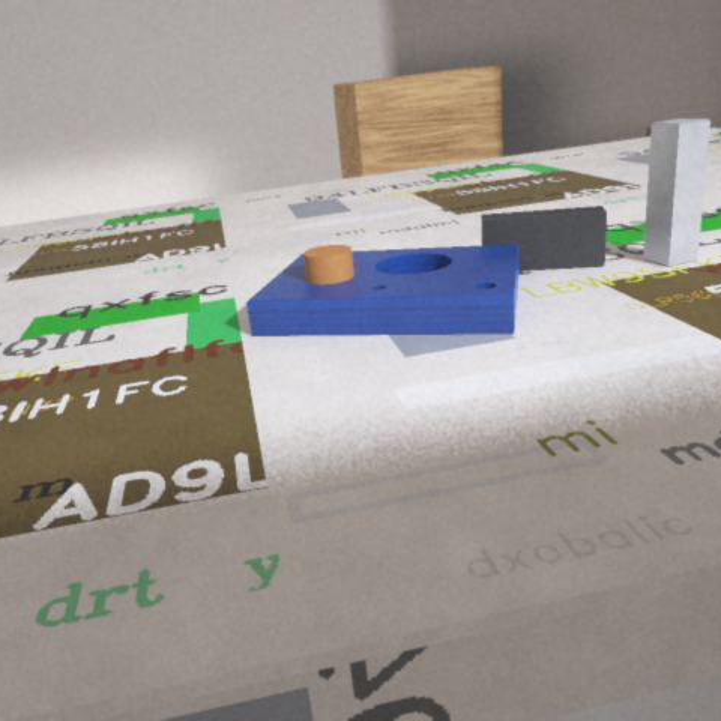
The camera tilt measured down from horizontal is 22 degrees.
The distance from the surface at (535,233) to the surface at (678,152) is 2.6 in.
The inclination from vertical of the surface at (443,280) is 90 degrees.
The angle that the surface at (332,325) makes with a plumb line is 0 degrees.
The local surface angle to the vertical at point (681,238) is 0 degrees.
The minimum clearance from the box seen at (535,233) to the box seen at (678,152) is 0.7 in.
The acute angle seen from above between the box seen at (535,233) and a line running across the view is 9 degrees.
